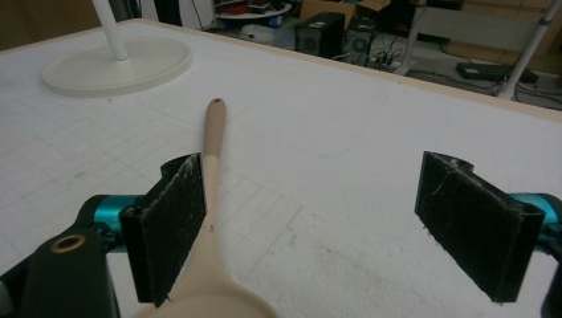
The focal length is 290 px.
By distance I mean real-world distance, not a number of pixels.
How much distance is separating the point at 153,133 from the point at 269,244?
18.8cm

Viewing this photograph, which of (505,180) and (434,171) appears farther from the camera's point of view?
(505,180)

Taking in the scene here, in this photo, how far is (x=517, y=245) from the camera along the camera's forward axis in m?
0.062

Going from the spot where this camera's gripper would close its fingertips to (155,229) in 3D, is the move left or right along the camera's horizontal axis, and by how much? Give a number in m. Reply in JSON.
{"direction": "left", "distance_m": 0.038}

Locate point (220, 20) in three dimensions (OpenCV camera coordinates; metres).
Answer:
(-0.597, -1.371, 2.850)

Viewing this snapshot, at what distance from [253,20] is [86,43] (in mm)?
2596

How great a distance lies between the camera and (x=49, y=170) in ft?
0.857

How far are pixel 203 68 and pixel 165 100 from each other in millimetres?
103

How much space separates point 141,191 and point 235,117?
0.132 m

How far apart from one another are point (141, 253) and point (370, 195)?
201 millimetres

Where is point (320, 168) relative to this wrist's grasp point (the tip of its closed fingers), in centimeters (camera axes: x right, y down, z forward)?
(2.7, 0.3, 14.8)

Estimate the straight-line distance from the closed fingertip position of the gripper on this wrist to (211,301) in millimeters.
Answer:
105

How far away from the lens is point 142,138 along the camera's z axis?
0.298 meters

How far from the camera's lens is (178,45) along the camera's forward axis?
0.481m

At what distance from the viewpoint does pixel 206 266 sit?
18.3cm

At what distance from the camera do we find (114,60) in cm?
43.9

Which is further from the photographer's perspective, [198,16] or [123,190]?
[198,16]

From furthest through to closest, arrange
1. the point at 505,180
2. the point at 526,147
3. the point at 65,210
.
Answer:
1. the point at 526,147
2. the point at 505,180
3. the point at 65,210

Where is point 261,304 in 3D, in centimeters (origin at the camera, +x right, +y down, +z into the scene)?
(-1.1, 8.4, 16.6)

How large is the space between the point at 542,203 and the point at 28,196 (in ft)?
1.049

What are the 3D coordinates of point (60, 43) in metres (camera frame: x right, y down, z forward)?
(-0.417, -0.219, 0.541)

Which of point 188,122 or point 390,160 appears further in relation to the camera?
point 188,122

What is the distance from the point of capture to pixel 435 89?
391 mm

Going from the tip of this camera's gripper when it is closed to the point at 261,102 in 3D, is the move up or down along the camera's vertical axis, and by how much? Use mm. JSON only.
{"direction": "up", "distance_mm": 75}

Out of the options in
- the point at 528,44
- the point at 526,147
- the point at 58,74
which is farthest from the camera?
the point at 528,44

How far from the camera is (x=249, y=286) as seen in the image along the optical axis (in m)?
0.177

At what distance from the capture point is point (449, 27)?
166.1cm
